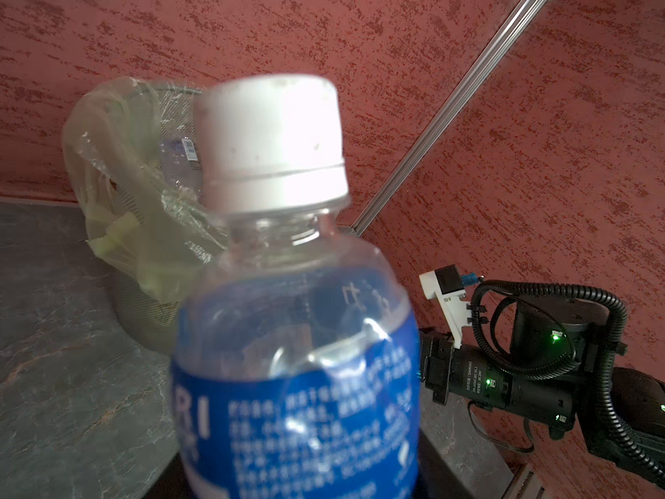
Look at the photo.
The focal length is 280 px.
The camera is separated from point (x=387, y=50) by 58.1 cm.
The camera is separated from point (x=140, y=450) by 31.9 cm.
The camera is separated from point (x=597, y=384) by 27.1 cm.
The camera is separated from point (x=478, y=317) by 34.8 cm.
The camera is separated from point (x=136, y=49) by 37.2 cm.
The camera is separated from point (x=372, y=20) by 51.8 cm.
